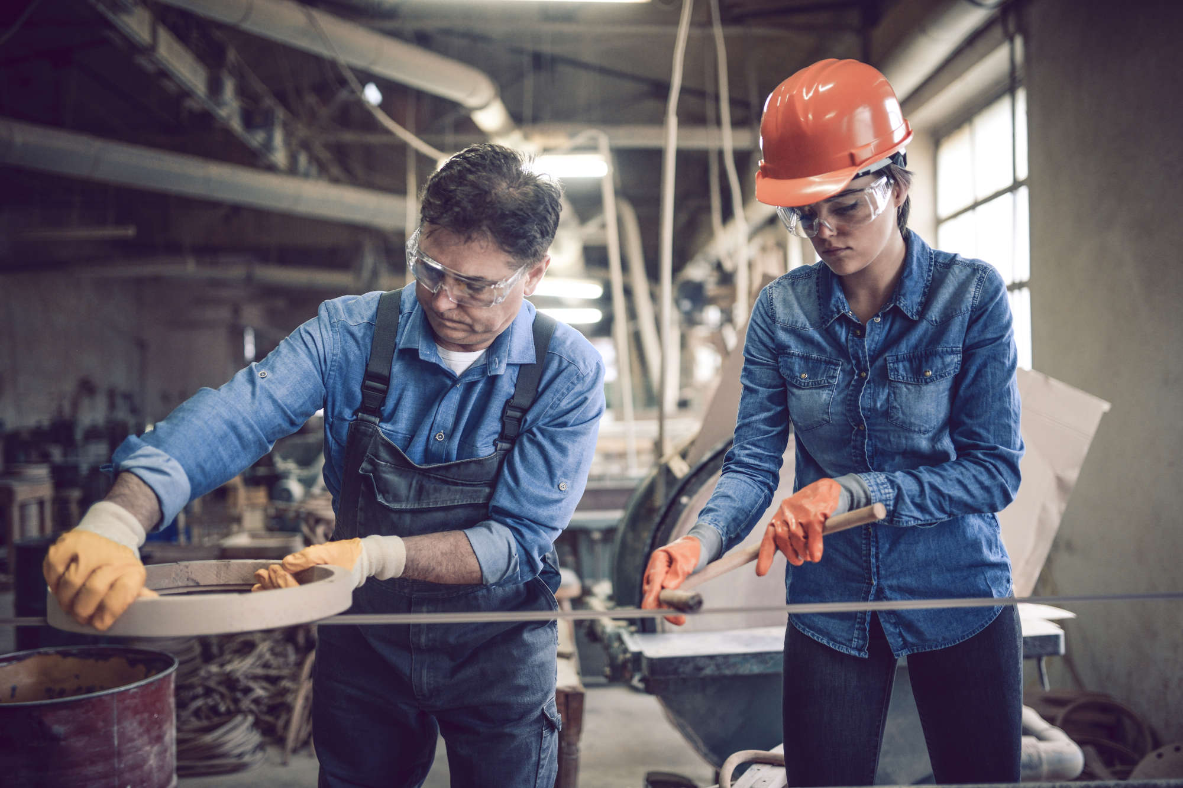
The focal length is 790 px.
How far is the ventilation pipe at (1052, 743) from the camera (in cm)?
252.7
